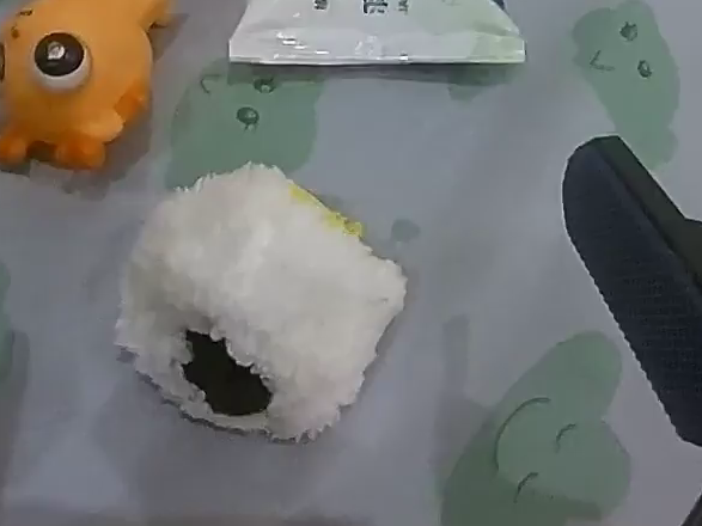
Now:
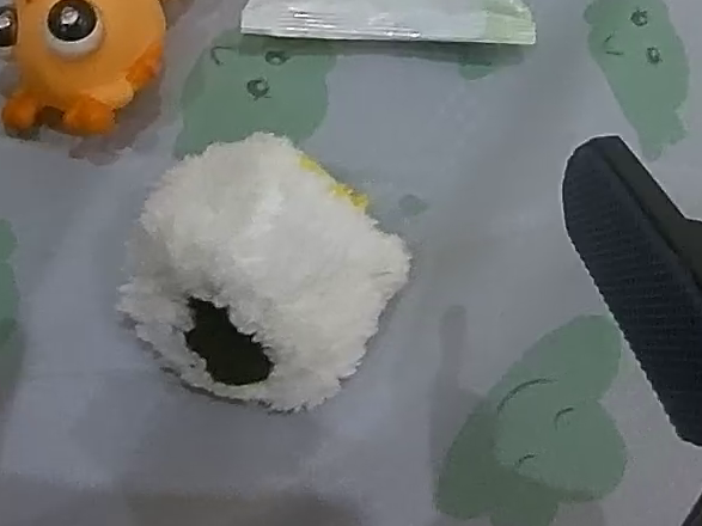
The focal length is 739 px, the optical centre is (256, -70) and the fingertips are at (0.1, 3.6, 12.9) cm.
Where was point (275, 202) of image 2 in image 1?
[267, 234]
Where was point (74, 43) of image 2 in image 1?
[62, 78]
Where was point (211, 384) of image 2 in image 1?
[211, 415]
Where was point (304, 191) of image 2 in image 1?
[296, 222]
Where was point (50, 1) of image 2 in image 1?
[37, 37]
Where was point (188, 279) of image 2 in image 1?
[183, 312]
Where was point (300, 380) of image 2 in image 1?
[300, 410]
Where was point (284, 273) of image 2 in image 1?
[279, 304]
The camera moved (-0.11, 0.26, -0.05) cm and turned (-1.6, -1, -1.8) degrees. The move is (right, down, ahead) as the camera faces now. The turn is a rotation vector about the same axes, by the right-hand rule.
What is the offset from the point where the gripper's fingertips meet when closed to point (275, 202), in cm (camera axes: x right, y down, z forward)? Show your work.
Same point in image 1: (267, 234)
Lens distortion: too large to triangulate
Estimated depth ~ 16.0 cm
Right of the camera ~ 0.4 cm
Down from the camera ~ 6.2 cm
From the fingertips = (right, down, depth) - fingertips = (0.4, 6.2, 16.0) - (0.1, 3.6, 12.9) = (0.3, 2.6, 3.1) cm
Between the fingers? no
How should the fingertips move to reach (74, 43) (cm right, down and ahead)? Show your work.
Same point in image 1: (62, 78)
Lens distortion: small
With the camera's turn undone = (62, 78) rotated by (1.6, 1, 1.8) degrees = (72, 50)
Shift in y = 50 - 43 = 7 px, too small to triangulate
Estimated depth ~ 19.5 cm
Right of the camera ~ -4.9 cm
Down from the camera ~ 3.1 cm
From the fingertips = (right, down, depth) - fingertips = (-4.9, 3.1, 19.5) - (0.1, 3.6, 12.9) = (-5.0, -0.5, 6.6) cm
Between the fingers? no
